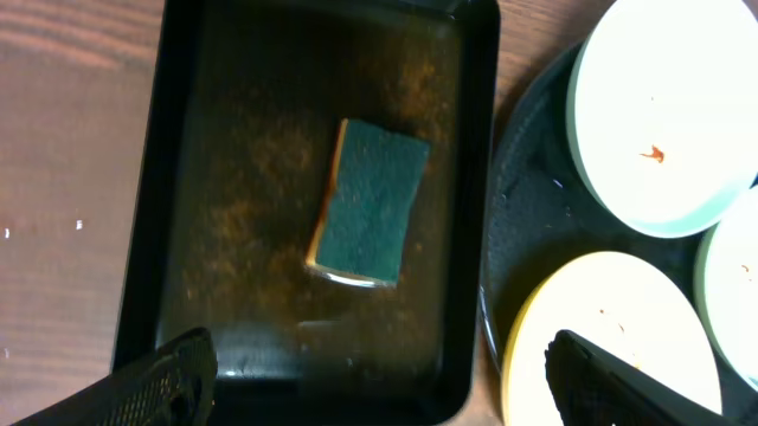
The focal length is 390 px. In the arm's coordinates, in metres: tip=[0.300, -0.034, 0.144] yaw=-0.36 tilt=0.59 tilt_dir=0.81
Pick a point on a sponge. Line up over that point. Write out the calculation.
Sponge: pixel (380, 157)
Spot straight below the gripper: (319, 286)
Error right in the picture ≈ 0.030 m
Error up in the picture ≈ 0.076 m
Picture right, in the arm's axes = (cos(yaw), sin(yaw)) = (cos(-0.36), sin(-0.36)) = (0.936, -0.352)
Picture up, in the arm's axes = (-sin(yaw), cos(yaw)) = (0.352, 0.936)
Move = error right * picture right + error up * picture up = 0.030 * (0.936, -0.352) + 0.076 * (0.352, 0.936) = (0.055, 0.061) m
Target = tip + move = (0.300, -0.034) + (0.055, 0.061) = (0.355, 0.027) m
Length of the move = sqrt(0.055^2 + 0.061^2) = 0.082 m
Already lined up (within 0.02 m)? 0.082 >= 0.02, so no
